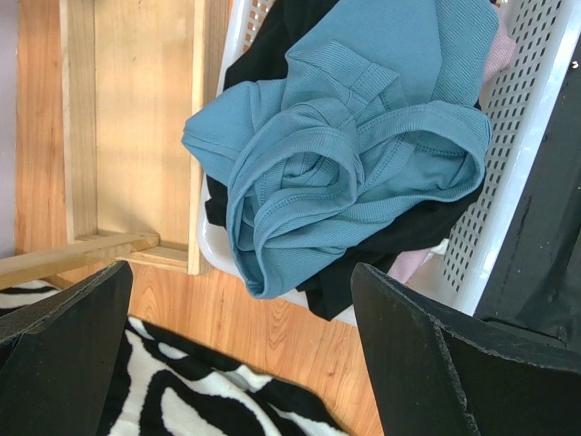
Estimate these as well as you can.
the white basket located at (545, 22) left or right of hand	right
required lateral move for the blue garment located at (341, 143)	right
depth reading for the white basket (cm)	29.4
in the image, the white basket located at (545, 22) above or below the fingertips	above
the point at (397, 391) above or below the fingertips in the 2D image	below
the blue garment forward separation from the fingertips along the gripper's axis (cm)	13.3
